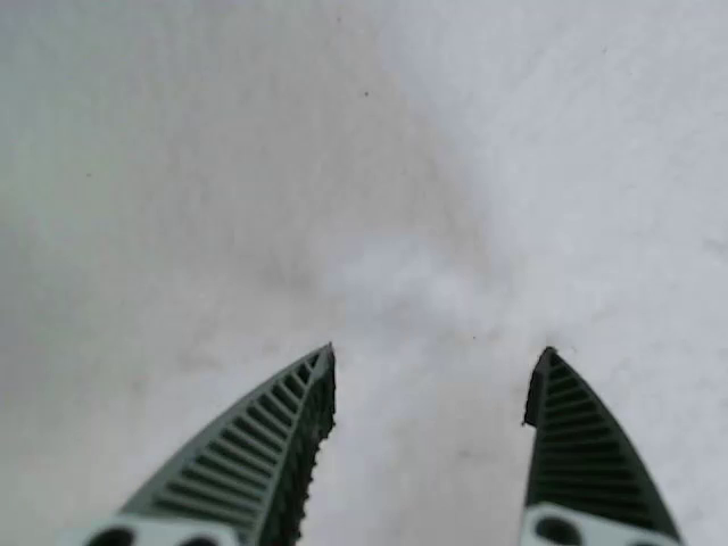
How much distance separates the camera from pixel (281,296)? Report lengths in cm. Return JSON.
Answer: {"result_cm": 13.7}
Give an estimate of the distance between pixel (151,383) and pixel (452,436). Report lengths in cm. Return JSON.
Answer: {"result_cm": 8.5}
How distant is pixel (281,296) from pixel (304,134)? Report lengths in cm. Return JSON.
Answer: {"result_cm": 4.3}
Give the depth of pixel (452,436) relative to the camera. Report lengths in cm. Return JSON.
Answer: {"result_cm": 15.0}
